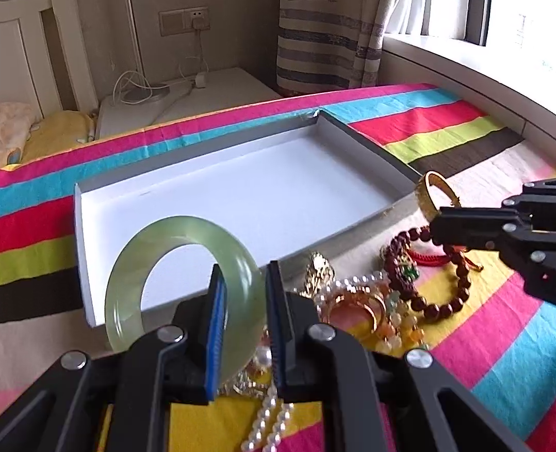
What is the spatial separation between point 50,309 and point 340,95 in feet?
1.61

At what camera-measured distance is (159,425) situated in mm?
52

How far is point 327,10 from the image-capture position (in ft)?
2.36

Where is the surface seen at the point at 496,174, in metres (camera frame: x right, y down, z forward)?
(0.282, -0.057, 0.333)

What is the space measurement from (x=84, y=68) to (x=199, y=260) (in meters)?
0.92

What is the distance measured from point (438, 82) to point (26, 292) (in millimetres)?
740

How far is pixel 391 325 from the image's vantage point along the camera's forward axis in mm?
188

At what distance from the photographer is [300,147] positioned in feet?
1.17

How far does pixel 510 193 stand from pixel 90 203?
1.526 ft

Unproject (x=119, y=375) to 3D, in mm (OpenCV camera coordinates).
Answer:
(-36, 36, 62)

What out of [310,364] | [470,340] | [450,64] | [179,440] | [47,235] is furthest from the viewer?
[450,64]

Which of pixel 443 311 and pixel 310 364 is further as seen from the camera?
pixel 443 311

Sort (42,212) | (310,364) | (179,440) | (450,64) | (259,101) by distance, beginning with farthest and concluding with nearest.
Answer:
(259,101)
(450,64)
(42,212)
(179,440)
(310,364)

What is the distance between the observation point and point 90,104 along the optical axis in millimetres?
852

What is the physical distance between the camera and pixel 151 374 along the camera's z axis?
0.211ft

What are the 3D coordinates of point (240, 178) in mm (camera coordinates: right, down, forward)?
(-38, -47, 313)

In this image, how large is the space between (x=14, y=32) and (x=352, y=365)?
113.1 cm

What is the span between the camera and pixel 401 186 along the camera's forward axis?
0.955 ft

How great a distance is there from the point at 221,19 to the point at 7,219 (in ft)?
3.17

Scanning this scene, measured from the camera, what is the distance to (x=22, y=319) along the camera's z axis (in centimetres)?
18.4

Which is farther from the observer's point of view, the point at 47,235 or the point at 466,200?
the point at 466,200

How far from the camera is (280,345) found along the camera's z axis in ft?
0.27

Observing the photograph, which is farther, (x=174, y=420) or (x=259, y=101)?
(x=259, y=101)
